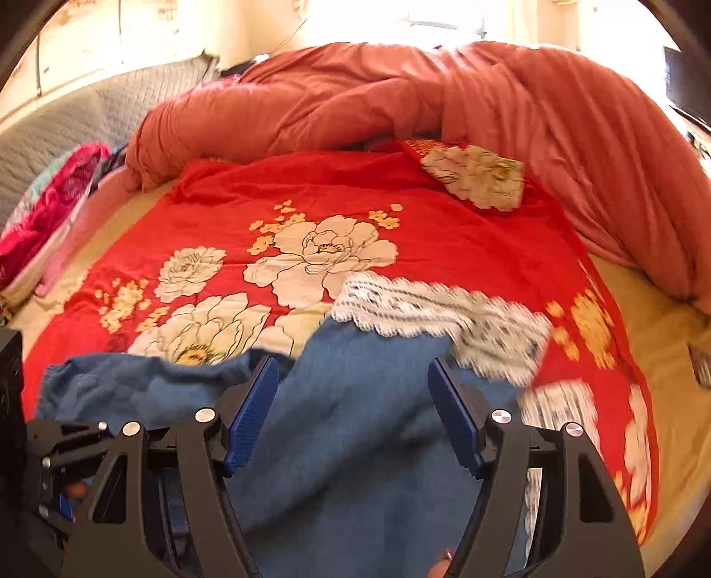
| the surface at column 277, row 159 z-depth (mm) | 458 |
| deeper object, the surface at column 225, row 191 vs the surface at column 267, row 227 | surface at column 225, row 191 |
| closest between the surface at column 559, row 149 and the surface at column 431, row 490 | surface at column 431, row 490 |
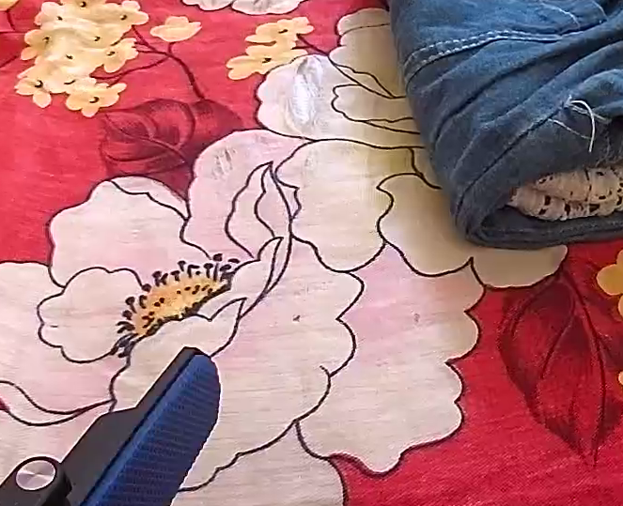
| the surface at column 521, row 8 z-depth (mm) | 195 |
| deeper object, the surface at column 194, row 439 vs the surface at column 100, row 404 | surface at column 100, row 404 |
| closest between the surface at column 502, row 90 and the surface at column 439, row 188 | surface at column 502, row 90 |
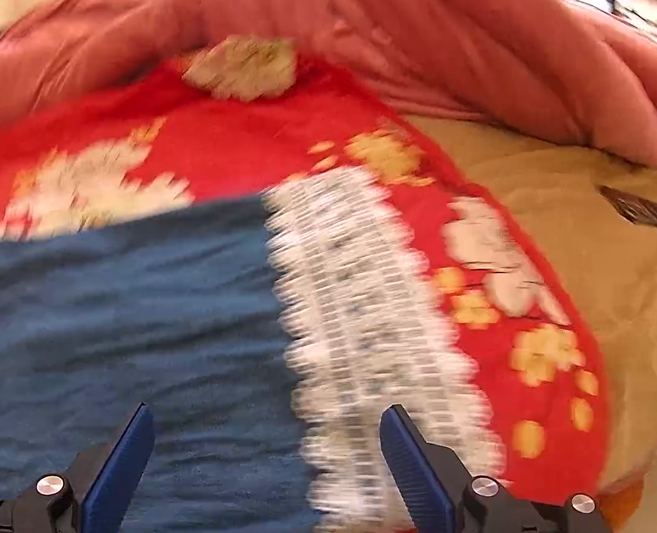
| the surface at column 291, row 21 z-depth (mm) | 482 |
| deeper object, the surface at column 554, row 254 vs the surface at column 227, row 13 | surface at column 227, row 13 |
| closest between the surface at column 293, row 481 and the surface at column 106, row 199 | surface at column 293, row 481 |
